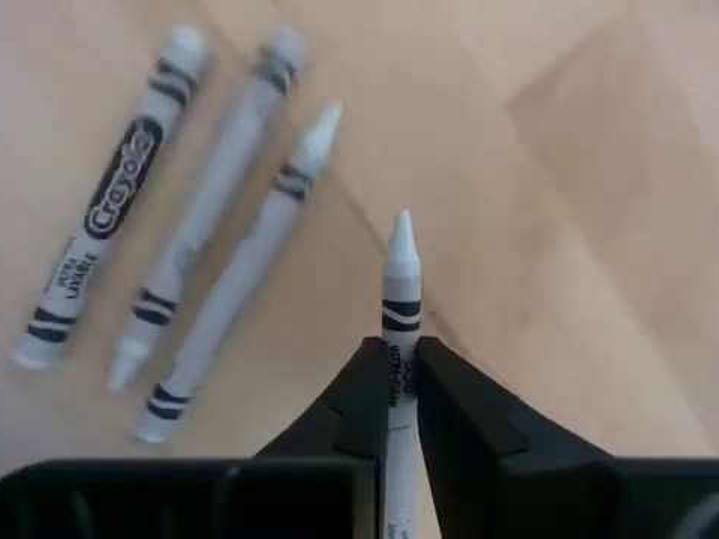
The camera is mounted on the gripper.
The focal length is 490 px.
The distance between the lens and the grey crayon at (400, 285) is 10.0 cm.
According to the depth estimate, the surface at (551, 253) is 13.6 cm from the camera.
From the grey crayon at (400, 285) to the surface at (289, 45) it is 6.4 cm.
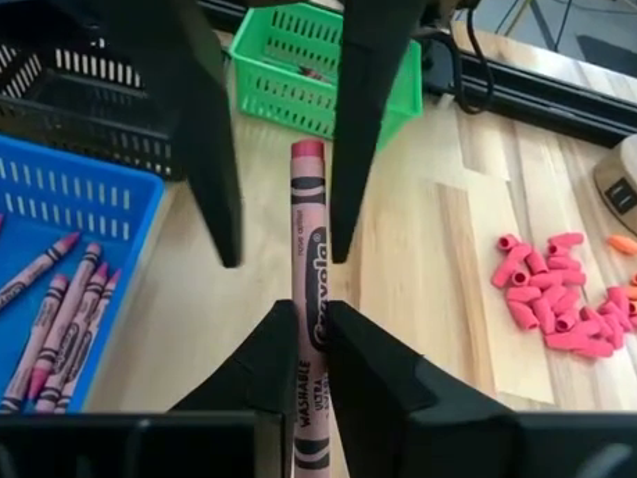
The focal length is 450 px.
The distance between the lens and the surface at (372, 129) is 10.6 cm.
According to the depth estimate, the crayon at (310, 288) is 10.5 cm from the camera.
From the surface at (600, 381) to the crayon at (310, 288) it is 30.5 cm.
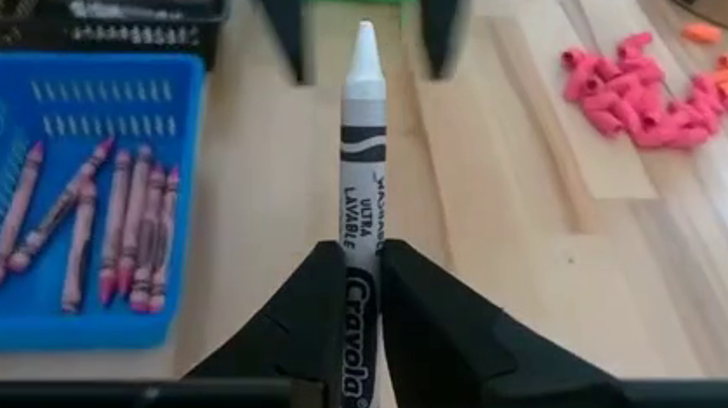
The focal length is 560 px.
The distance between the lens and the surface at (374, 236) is 10.4 cm.
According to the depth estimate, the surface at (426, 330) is 7.9 cm from the camera.
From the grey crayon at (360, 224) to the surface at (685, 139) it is 34.4 cm.
